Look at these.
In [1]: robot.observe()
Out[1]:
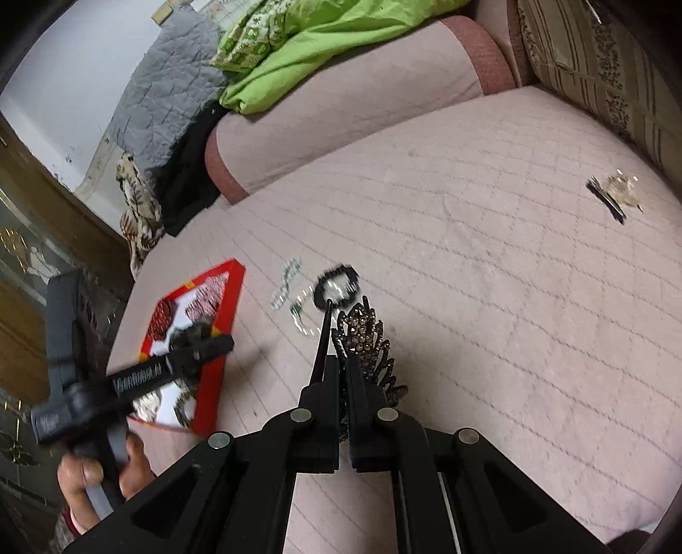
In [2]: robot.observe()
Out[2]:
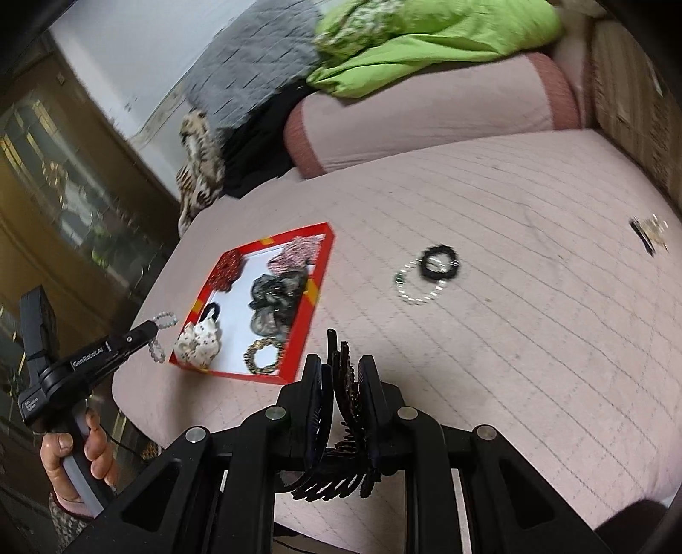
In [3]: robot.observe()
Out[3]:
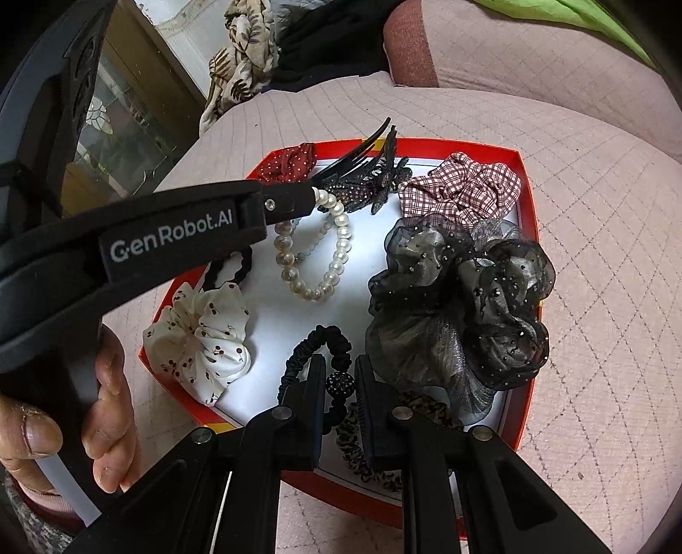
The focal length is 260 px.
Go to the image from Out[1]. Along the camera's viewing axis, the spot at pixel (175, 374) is 0.128 m out.
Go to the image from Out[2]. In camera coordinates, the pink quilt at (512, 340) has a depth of 0.206 m.
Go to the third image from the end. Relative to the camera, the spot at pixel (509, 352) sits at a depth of 0.156 m.
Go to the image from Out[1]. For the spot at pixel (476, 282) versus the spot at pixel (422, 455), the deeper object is the spot at pixel (476, 282).
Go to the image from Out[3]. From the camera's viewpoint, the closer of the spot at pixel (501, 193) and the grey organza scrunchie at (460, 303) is the grey organza scrunchie at (460, 303).
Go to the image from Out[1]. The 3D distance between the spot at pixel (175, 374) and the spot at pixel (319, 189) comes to 0.368 m.
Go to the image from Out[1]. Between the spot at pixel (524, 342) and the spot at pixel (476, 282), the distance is 0.068 m.
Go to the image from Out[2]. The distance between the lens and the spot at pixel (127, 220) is 0.930 m.
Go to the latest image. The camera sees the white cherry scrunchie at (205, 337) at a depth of 0.151 m.
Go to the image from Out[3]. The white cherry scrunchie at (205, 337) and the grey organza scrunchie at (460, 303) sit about 0.147 m from each other.
